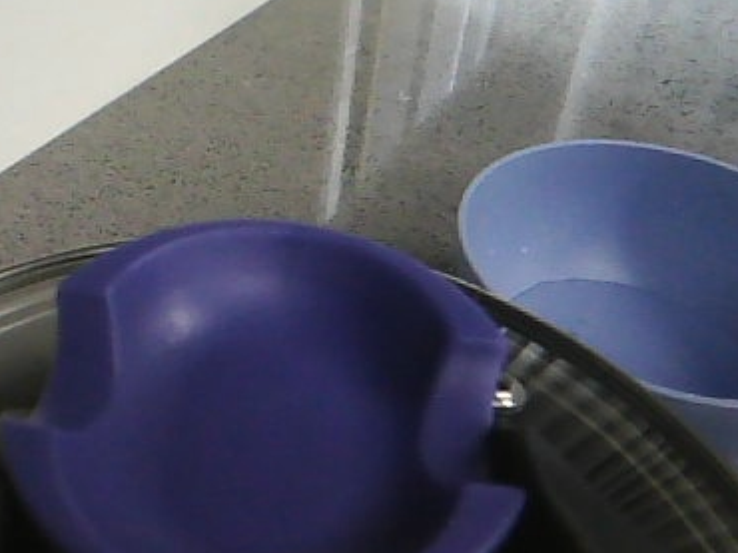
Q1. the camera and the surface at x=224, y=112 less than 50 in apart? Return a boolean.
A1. true

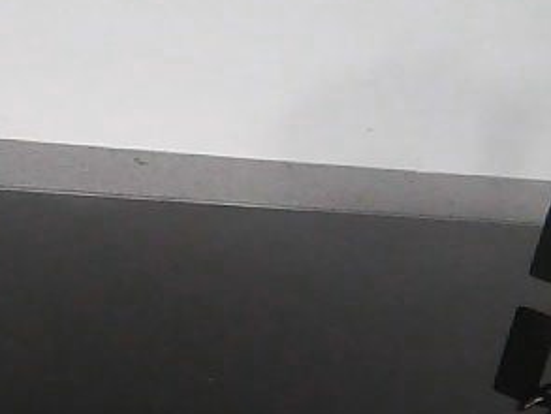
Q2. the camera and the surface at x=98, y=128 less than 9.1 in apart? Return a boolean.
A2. false

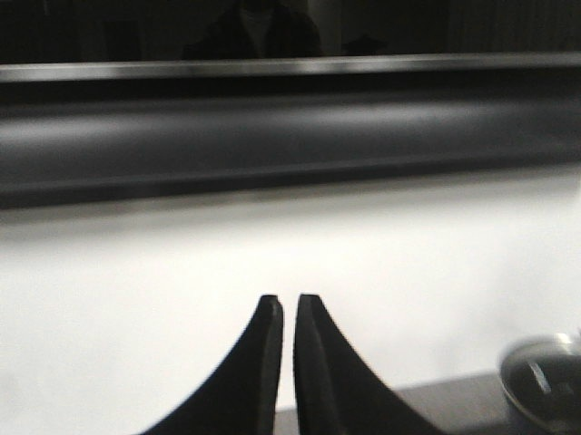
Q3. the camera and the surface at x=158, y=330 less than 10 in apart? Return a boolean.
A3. false

